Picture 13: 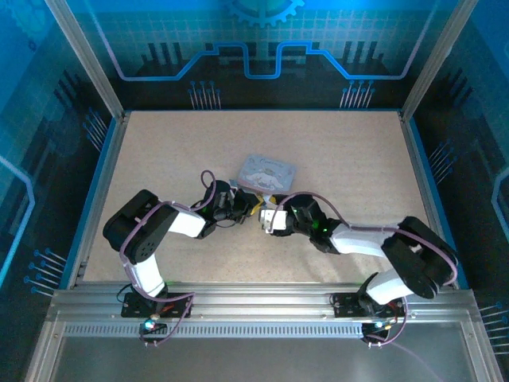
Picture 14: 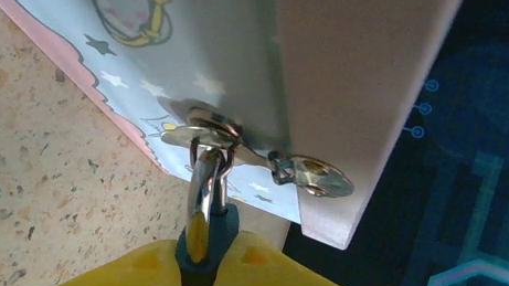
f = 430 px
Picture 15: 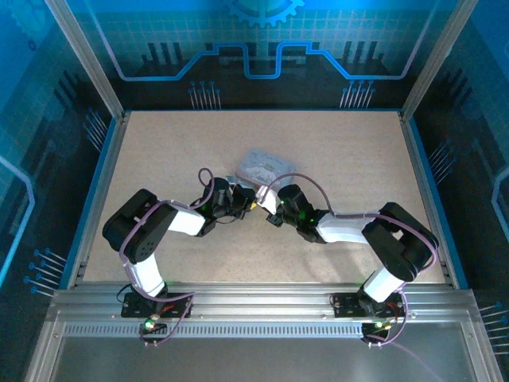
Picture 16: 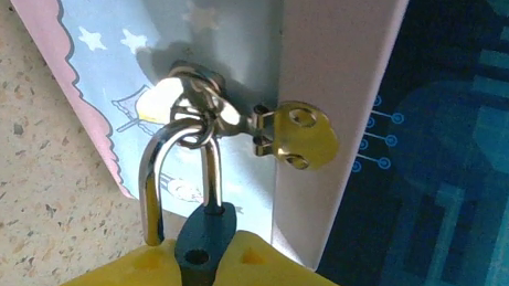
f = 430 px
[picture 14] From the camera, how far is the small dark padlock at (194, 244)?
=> 0.08 metres.
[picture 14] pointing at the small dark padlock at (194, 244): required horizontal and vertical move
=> 0.00 metres left and 0.01 metres up to line up with the small dark padlock at (194, 244).
